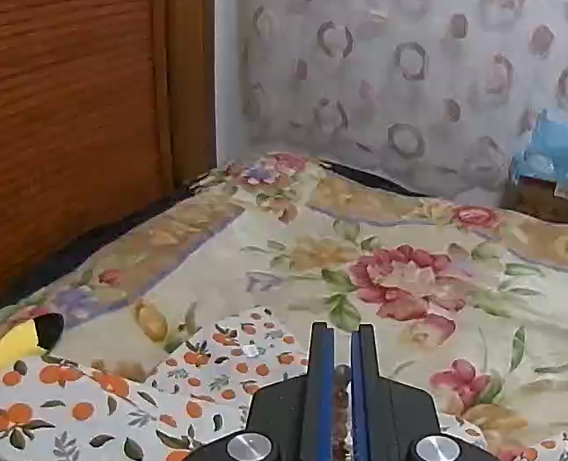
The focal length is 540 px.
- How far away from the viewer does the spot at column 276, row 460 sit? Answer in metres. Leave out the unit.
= 0.080
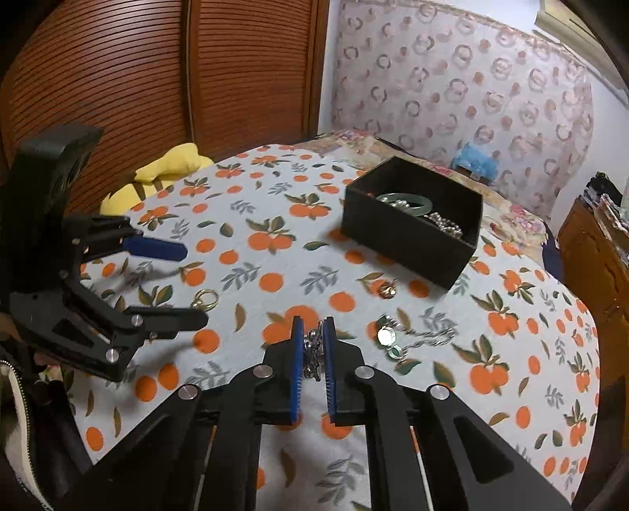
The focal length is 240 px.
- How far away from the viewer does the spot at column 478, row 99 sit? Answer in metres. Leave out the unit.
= 1.205
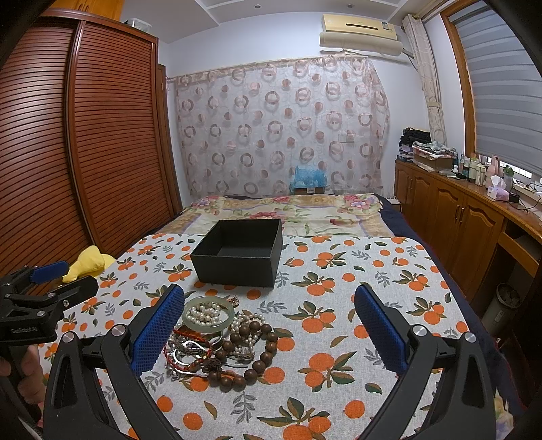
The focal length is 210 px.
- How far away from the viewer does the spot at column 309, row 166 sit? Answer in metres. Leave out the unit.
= 2.116
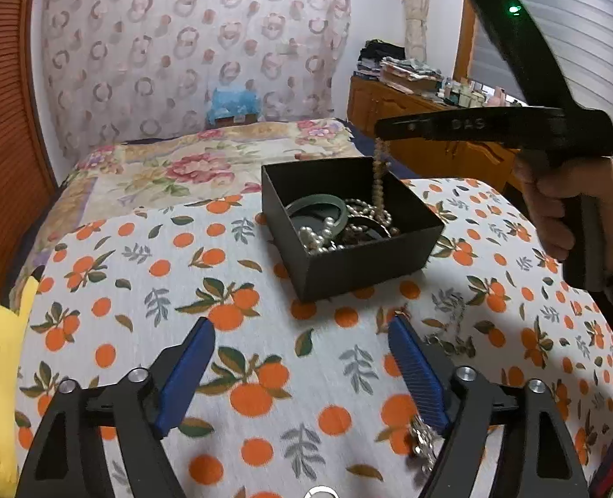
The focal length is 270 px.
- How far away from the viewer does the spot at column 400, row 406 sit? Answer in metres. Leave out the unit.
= 0.155
